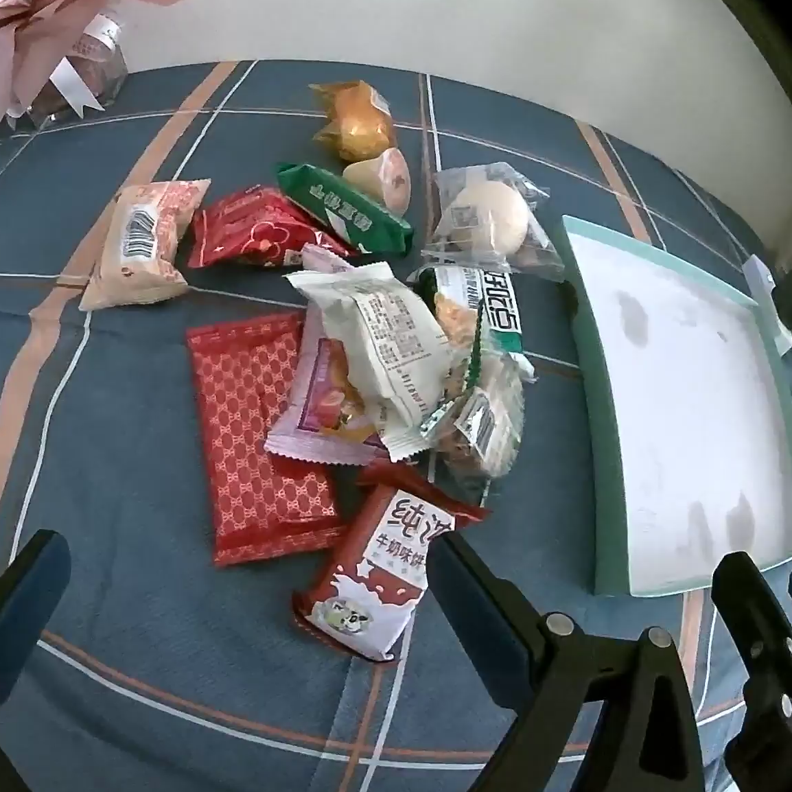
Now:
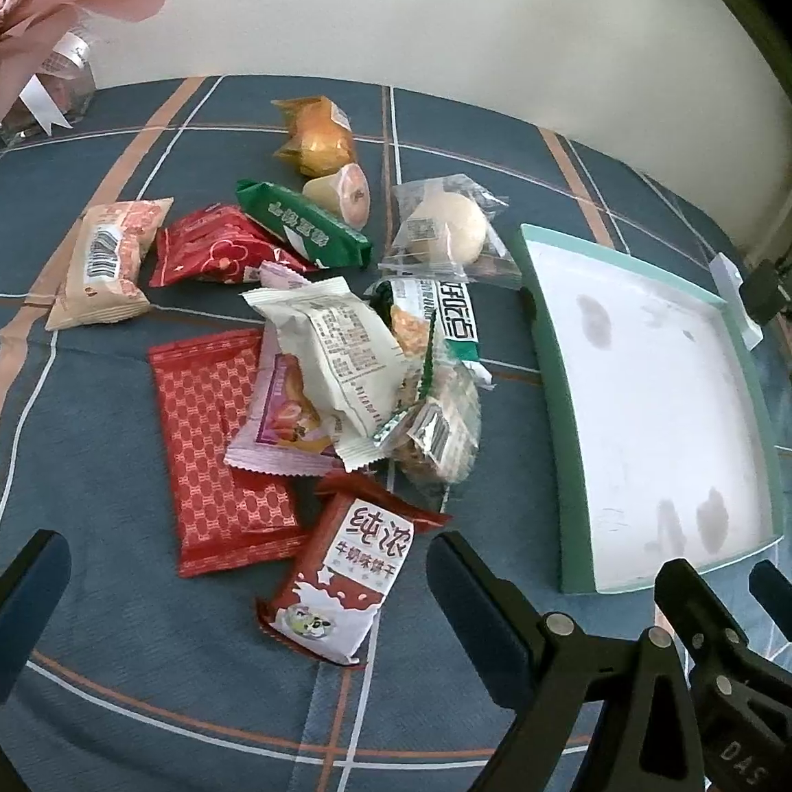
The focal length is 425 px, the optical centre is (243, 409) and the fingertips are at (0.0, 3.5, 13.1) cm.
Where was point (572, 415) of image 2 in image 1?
[612, 412]
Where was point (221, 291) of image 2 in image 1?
[260, 274]
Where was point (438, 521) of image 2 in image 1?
[477, 516]
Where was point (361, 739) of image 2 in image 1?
[388, 737]
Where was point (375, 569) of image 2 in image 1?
[414, 563]
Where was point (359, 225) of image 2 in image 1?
[401, 211]
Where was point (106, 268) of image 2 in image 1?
[142, 247]
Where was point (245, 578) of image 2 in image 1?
[279, 569]
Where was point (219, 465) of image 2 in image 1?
[258, 451]
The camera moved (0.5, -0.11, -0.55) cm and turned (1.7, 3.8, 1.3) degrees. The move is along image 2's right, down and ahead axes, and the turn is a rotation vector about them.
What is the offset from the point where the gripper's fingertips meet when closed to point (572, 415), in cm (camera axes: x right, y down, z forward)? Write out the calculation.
Match in image 1: (612, 412)
Lens distortion: too large to triangulate
Depth by eye ≈ 16.7 cm
Right of the camera ≈ 16.6 cm
Down from the camera ≈ 0.3 cm
From the fingertips = (right, down, depth) - fingertips = (16.6, 0.3, 16.7) - (0.0, 3.5, 13.1) = (16.6, -3.2, 3.6) cm
Would the fingertips close on that exact spot? no
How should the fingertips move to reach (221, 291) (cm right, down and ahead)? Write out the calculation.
Match in image 1: (260, 274)
Lens distortion: small
With the camera's turn undone = (260, 274) rotated by (-1.7, -3.8, -1.3) degrees = (229, 288)
Parallax in x = 229 - 221 = 8 px, too small to triangulate
Depth by eye ≈ 23.7 cm
Right of the camera ≈ -1.3 cm
Down from the camera ≈ -6.8 cm
From the fingertips = (right, down, depth) - fingertips = (-1.3, -6.8, 23.7) - (0.0, 3.5, 13.1) = (-1.3, -10.3, 10.6) cm
Would the fingertips close on that exact spot? no
